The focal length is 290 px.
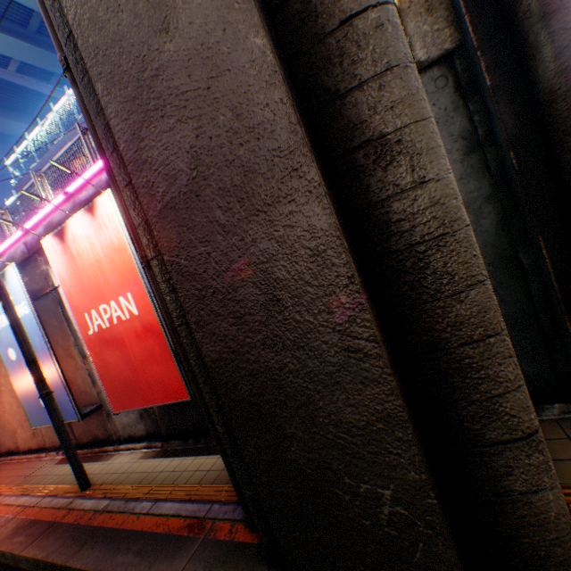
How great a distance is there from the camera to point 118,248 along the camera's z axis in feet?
18.5

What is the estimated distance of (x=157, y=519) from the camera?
4.68 meters

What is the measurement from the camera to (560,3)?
2.57 meters

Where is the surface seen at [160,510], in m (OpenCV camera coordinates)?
(-2.13, 3.83, 4.86)

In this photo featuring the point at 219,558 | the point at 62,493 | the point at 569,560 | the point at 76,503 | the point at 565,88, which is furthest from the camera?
the point at 62,493

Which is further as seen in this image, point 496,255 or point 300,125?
point 496,255

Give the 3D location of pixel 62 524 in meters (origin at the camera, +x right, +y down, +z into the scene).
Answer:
(-4.37, 4.66, 5.58)

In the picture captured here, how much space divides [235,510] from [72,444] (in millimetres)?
4732

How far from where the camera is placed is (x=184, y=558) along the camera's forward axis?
3.76 metres

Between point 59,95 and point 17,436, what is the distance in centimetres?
4075

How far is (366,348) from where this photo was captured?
1949 mm

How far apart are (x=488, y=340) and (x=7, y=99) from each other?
161 ft

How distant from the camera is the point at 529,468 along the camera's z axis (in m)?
2.09

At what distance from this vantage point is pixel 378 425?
202 centimetres

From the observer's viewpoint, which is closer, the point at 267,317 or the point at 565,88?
the point at 267,317

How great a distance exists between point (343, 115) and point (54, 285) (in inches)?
352

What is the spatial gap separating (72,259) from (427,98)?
7272 millimetres

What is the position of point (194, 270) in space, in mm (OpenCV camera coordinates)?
(-770, -124, 2402)

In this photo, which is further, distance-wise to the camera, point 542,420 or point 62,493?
point 62,493

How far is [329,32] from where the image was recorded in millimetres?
2002

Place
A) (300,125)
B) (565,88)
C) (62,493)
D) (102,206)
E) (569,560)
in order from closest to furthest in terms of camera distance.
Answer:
(300,125) → (569,560) → (565,88) → (102,206) → (62,493)

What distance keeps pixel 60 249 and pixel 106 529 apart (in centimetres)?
558

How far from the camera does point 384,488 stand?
6.89 ft
